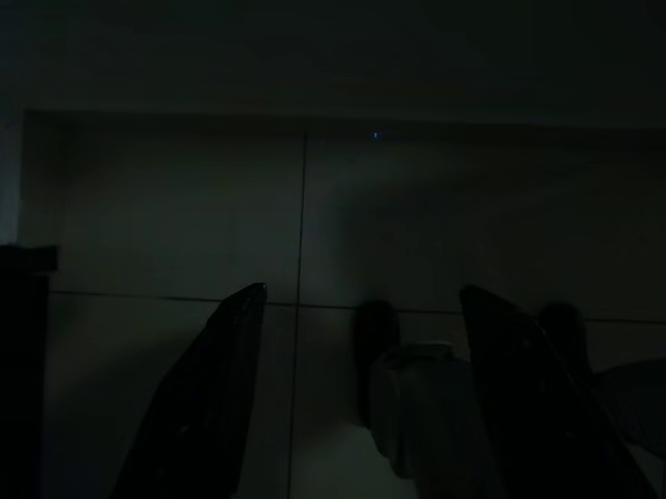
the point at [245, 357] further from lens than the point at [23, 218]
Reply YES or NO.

NO

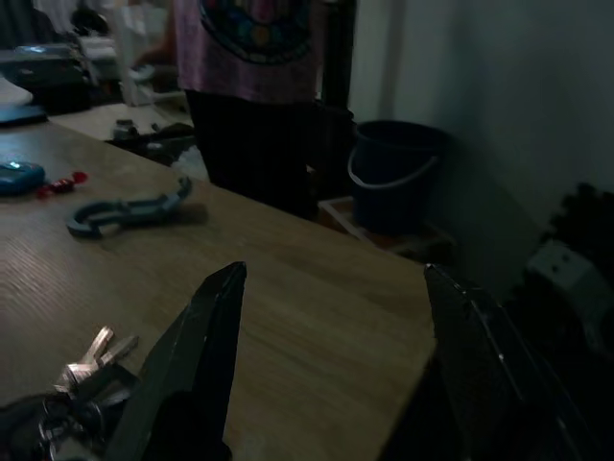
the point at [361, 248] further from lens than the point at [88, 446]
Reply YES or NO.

YES

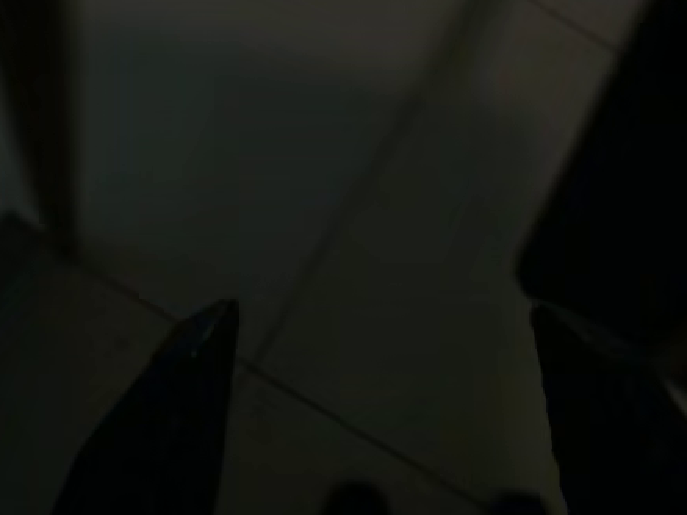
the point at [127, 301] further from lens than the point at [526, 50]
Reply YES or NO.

NO

